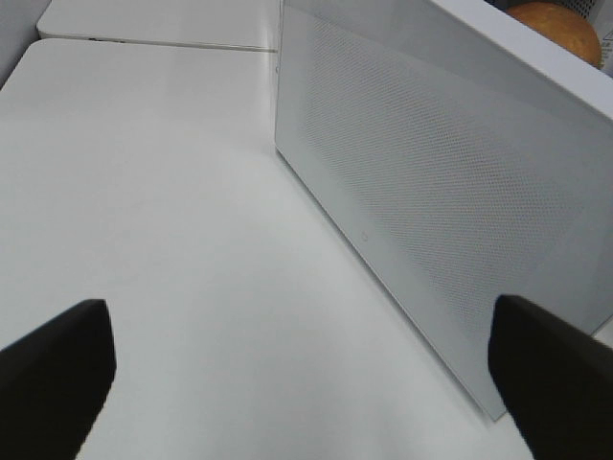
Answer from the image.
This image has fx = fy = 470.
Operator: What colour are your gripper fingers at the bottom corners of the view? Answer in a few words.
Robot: They are black.
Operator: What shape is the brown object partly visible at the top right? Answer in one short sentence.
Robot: The part that shows looks rounded.
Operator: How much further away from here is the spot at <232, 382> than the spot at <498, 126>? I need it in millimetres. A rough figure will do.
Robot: The distance from the camera to the spot at <232, 382> exceeds that to the spot at <498, 126> by 106 mm.
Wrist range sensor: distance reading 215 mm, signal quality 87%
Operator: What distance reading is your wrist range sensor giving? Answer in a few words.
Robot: 215 mm
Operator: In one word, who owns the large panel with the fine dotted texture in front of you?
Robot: I can't tell who owns it from a photo.
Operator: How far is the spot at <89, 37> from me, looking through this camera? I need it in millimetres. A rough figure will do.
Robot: Seen from the camera, the spot at <89, 37> lies at a depth of 674 mm.
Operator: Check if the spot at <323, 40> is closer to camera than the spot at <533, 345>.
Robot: No.
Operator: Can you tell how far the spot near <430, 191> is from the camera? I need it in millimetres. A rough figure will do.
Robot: The camera sees the spot near <430, 191> at a depth of 323 mm.
